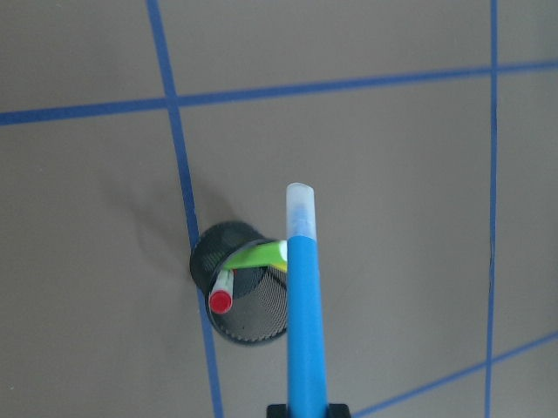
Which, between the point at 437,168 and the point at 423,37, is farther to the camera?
the point at 437,168

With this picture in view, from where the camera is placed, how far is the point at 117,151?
1.184 ft

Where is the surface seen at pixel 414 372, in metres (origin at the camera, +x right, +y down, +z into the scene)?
(0.182, 0.217, 0.542)

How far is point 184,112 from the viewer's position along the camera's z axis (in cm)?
37.6

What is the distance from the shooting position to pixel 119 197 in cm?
36.8

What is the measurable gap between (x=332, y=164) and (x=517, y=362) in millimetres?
455

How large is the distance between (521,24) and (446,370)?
0.467 metres

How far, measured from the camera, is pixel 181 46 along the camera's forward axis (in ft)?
1.196

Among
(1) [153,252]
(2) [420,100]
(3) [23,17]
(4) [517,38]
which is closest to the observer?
(3) [23,17]

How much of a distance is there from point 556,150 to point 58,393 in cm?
67.9

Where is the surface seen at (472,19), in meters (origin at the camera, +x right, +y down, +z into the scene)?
(0.229, -0.226, 0.475)

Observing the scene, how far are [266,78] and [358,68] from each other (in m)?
0.106

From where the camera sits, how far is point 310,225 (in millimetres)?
196

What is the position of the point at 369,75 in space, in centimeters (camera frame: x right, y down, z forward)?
(9.8, -14.7, 43.9)

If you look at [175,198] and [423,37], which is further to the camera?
[423,37]

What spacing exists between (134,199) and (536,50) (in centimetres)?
52.8

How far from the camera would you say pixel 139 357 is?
0.401 m

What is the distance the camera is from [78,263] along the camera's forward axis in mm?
365

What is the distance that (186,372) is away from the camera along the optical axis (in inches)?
16.62

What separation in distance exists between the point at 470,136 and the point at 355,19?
0.688 feet

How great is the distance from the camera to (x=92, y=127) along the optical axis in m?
0.350

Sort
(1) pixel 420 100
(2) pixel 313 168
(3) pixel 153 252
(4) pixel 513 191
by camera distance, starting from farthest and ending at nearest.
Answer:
(4) pixel 513 191
(1) pixel 420 100
(2) pixel 313 168
(3) pixel 153 252

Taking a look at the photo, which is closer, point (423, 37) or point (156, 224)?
point (156, 224)
